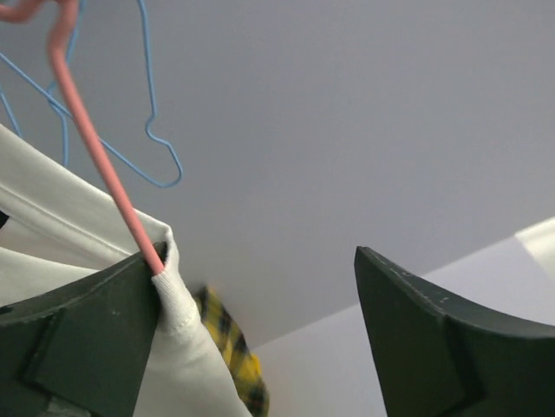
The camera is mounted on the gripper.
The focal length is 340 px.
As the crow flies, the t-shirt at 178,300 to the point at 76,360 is 5 centimeters.
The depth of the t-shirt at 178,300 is 13 centimeters.
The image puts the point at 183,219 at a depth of 71 centimeters.
